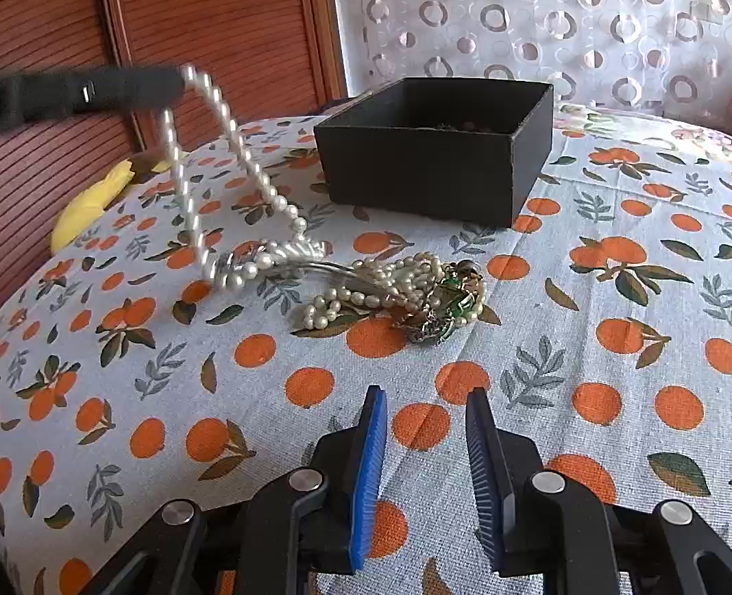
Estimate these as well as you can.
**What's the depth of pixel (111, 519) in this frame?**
The distance from the camera to pixel (111, 519) is 13.3 cm.

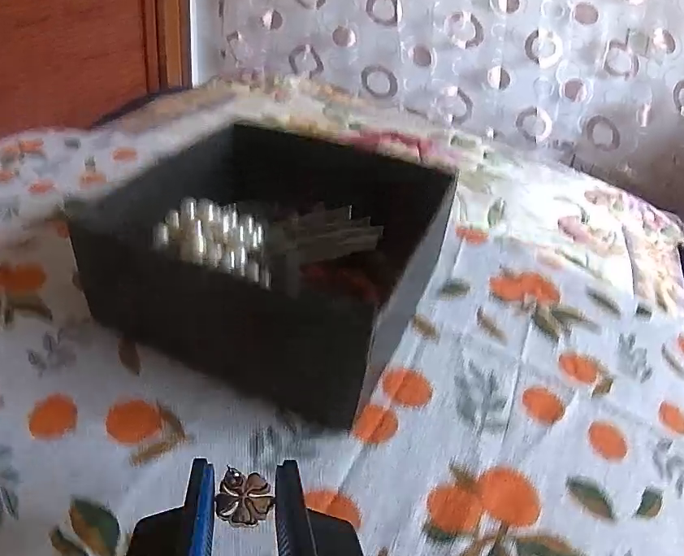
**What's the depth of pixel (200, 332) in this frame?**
The distance from the camera to pixel (200, 332) is 17.3 cm.

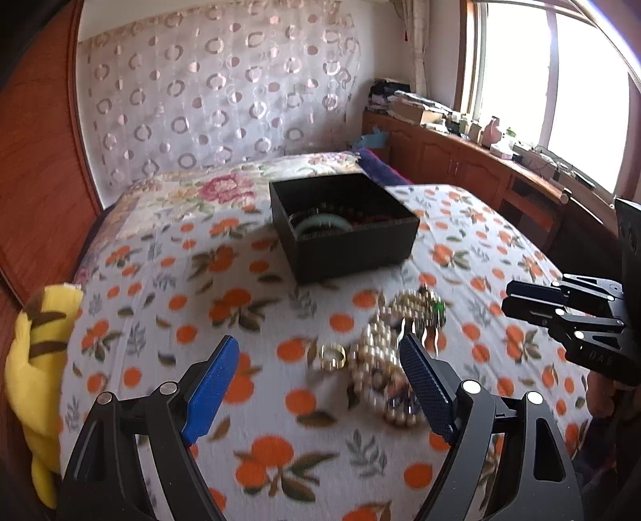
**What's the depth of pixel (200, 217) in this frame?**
The distance from the camera to pixel (200, 217) is 32.4 cm.

